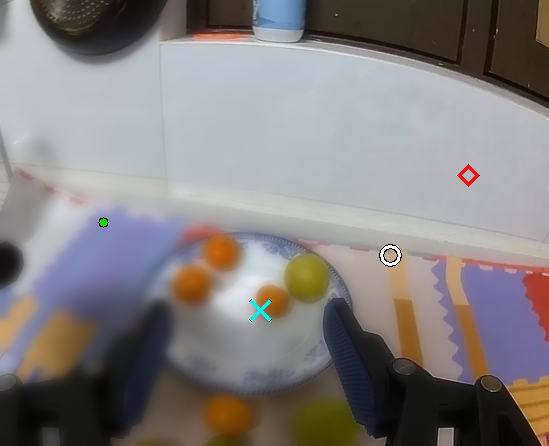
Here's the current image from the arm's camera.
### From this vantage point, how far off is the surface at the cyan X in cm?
31.2 cm.

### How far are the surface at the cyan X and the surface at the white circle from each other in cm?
19.3 cm.

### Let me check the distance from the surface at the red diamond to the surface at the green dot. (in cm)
50.1 cm.

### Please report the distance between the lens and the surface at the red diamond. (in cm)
34.8 cm.

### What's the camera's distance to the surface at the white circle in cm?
39.8 cm.

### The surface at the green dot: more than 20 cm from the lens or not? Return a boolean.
True

